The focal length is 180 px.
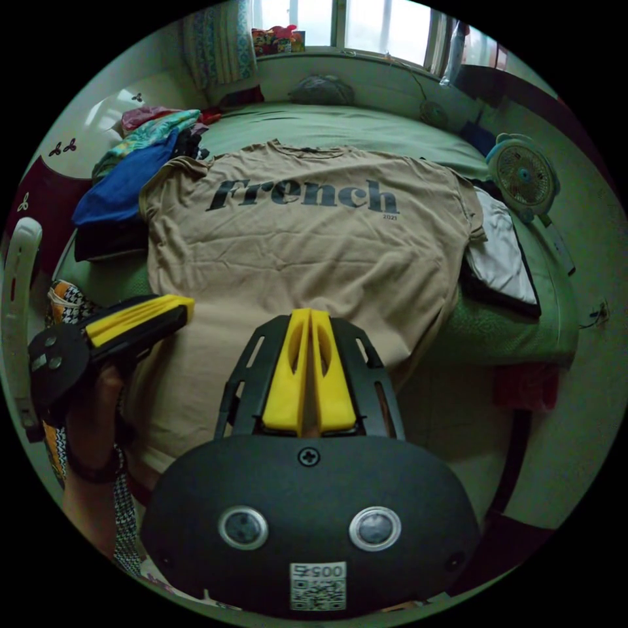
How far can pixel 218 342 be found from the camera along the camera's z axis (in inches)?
8.43

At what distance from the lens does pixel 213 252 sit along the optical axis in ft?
0.886

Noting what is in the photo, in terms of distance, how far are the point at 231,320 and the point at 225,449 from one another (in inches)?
8.18

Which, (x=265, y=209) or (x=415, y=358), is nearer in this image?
(x=415, y=358)

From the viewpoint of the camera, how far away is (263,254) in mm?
260

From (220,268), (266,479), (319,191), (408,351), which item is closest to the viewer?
(266,479)

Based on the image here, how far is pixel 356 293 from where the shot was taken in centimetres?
23.4

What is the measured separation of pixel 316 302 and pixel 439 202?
32.8 centimetres

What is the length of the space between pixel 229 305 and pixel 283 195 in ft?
0.770

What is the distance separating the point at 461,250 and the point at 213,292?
400mm

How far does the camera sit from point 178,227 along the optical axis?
0.943 feet

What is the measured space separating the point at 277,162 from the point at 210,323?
405 millimetres

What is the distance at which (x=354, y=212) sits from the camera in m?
0.292

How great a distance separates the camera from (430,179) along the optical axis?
292 millimetres

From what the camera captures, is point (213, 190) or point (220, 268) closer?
point (220, 268)

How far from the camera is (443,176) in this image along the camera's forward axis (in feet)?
0.922

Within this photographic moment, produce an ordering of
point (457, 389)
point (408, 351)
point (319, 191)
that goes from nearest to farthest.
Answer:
point (408, 351) < point (319, 191) < point (457, 389)

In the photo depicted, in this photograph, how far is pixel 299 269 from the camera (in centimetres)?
24.8

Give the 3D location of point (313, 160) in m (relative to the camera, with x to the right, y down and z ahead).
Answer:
(-0.006, -0.382, 0.347)

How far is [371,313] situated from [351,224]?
0.158 meters

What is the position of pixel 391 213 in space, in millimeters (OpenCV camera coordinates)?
(140, -195, 291)

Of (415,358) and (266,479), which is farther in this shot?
(415,358)

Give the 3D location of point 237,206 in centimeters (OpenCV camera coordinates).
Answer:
(-15.2, -21.8, 29.9)
